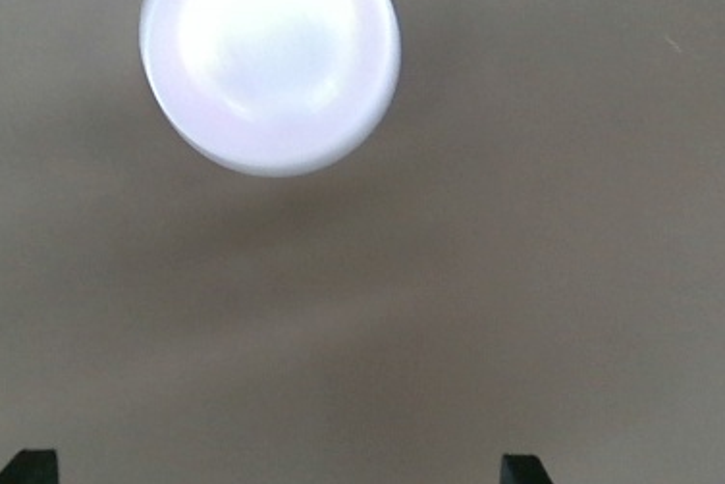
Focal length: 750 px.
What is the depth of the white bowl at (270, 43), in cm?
38.5
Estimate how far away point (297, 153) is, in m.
0.408
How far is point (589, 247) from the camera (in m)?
0.456
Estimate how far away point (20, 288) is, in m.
0.430
